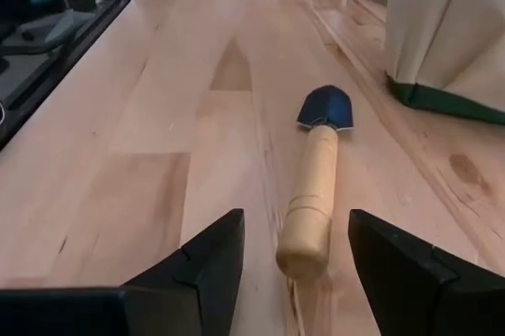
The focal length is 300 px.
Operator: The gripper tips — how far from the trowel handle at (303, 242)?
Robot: 0.4 inches.
